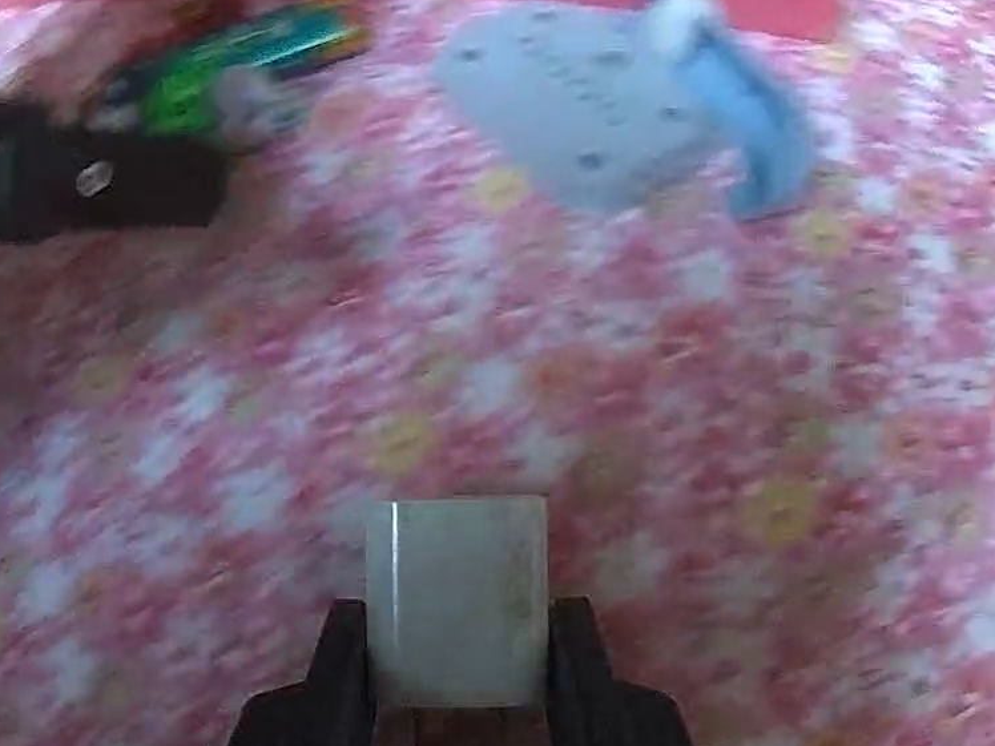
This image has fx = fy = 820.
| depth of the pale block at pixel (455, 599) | 0.106 m |
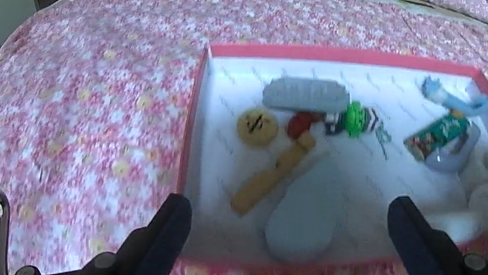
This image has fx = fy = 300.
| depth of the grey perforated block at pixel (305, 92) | 0.238 m |
